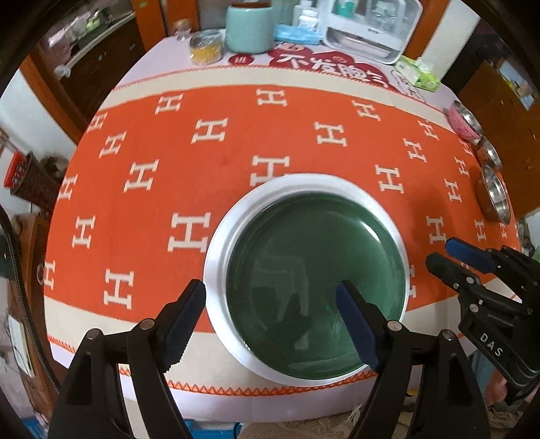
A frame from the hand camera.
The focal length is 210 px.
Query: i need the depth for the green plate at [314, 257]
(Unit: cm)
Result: about 20 centimeters
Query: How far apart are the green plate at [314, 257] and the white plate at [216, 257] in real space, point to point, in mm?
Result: about 97 millimeters
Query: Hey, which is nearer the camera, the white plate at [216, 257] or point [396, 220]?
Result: the white plate at [216, 257]
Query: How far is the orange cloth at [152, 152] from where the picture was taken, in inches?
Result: about 10 inches
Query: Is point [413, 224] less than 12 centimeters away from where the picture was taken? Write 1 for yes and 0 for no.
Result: 0
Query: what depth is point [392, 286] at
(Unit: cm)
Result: about 20 centimeters
